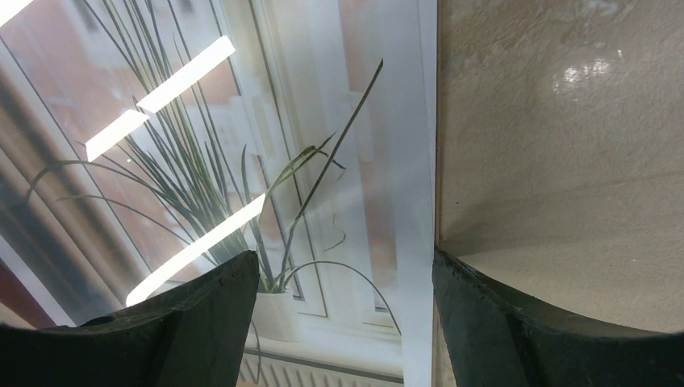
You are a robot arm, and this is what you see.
the depth at the surface at column 143, row 56? In metres, please.
Answer: The surface at column 143, row 56 has a depth from the camera of 0.130 m.
Does the surface at column 103, row 185 appear deeper in the image than the surface at column 576, row 268? (Y/N)
Answer: Y.
What distance separates the surface at column 584, row 216 from the camera? In metres, please.
Answer: The surface at column 584, row 216 sits 0.124 m from the camera.
How far is the surface at column 225, row 118 from where the picture was taken? In metres, please.
Answer: The distance between the lens and the surface at column 225, row 118 is 0.137 m.
How far off is the surface at column 269, row 14 from whoever took this picture? In metres, please.
Answer: The depth of the surface at column 269, row 14 is 0.110 m.
